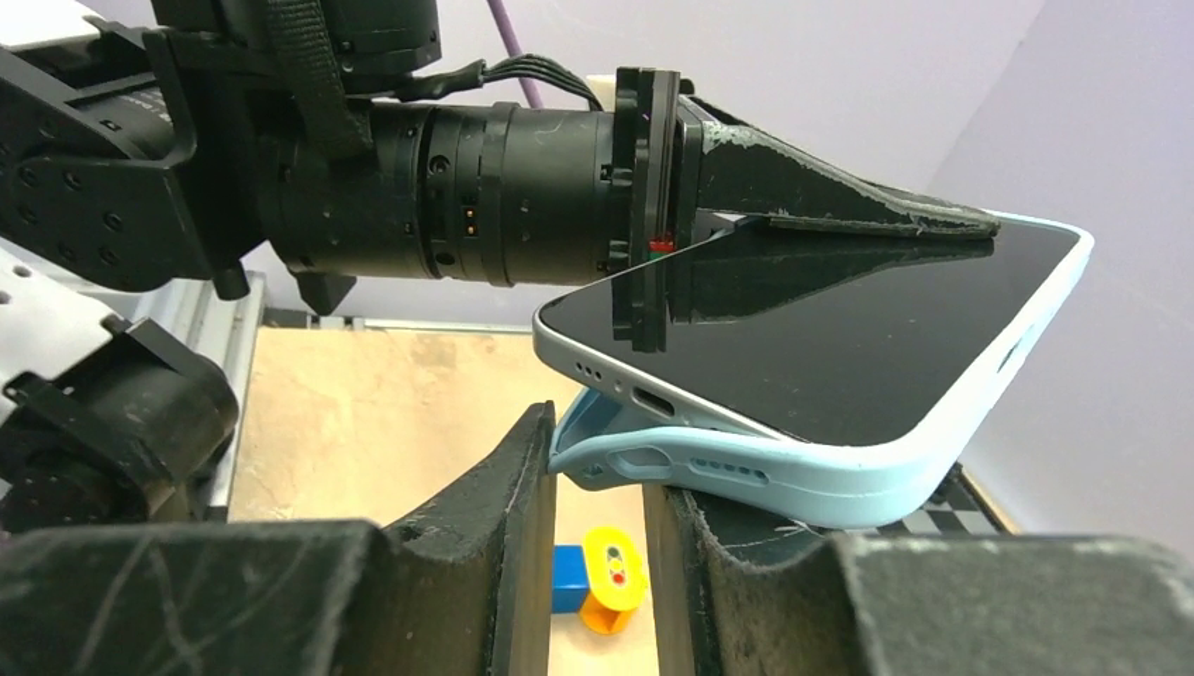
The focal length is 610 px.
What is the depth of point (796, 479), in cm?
8.0
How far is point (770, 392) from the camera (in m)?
0.091
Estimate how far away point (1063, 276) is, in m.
0.133
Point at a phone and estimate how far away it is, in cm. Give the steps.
Location: (822, 338)
Opposite edges: (541, 357), (1039, 331)
Span in the image = √((1039 - 541)² + (357 - 331)²) = 499 px
Physical span ≈ 9.3 cm
Distance from the camera = focal length × physical span / span in the image = 610 × 9.3 / 499 = 11.4 cm
